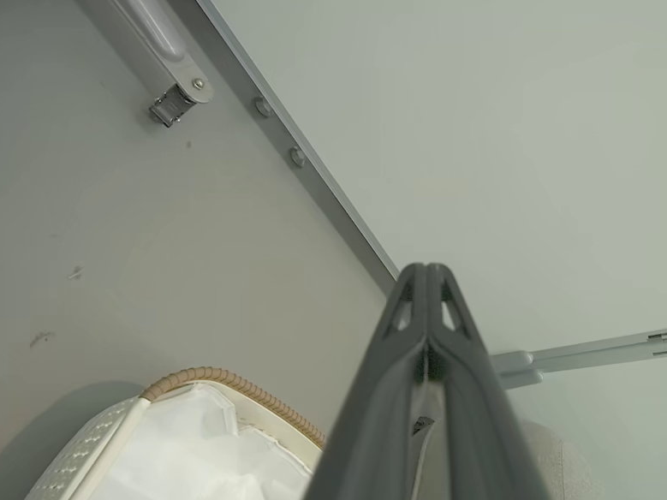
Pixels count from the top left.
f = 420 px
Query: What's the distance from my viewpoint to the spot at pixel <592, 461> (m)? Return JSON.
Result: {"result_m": 0.979}
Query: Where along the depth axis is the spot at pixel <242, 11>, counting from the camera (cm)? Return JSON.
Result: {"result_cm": 68.9}
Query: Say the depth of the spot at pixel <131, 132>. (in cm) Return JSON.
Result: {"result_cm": 63.3}
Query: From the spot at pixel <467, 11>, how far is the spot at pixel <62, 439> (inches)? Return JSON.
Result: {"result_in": 27.2}
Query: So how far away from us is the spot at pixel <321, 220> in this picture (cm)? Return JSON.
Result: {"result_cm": 87.5}
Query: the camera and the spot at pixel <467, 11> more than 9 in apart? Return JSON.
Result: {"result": true}
